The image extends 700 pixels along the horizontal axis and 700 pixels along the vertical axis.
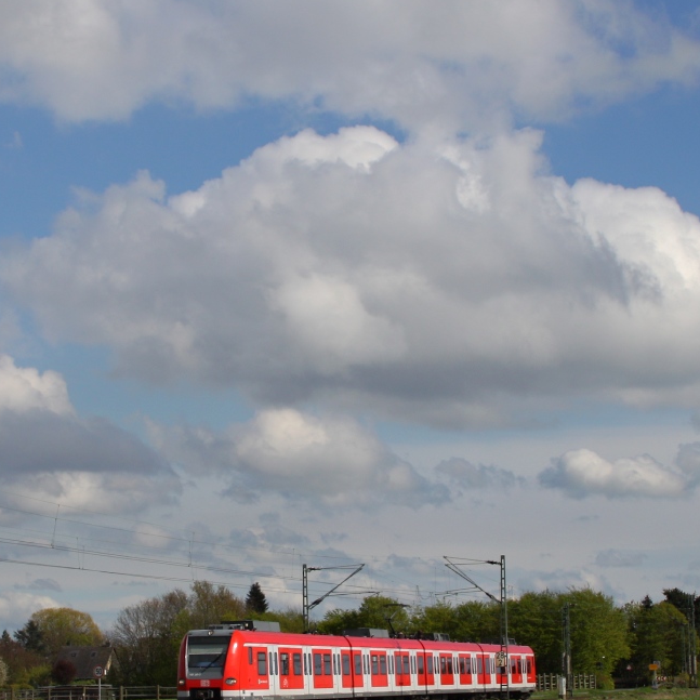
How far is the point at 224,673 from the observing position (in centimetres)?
4210

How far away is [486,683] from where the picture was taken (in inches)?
2632

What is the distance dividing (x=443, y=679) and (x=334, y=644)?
1317 centimetres

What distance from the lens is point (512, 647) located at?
239ft

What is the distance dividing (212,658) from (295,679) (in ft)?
16.9

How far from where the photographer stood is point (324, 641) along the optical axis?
4979 centimetres

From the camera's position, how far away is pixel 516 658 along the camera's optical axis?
72283 millimetres

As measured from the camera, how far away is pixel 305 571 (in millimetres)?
64861

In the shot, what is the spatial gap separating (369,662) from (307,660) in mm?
6717

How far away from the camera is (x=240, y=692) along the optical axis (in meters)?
42.5

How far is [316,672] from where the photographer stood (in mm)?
48407

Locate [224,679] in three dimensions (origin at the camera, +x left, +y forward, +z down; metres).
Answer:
(4.43, 42.07, 11.69)

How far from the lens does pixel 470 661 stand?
216 feet

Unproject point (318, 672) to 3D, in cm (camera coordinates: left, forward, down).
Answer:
(128, 4856, 1317)

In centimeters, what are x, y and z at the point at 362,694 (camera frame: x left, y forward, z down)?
(-57, 5269, 1523)
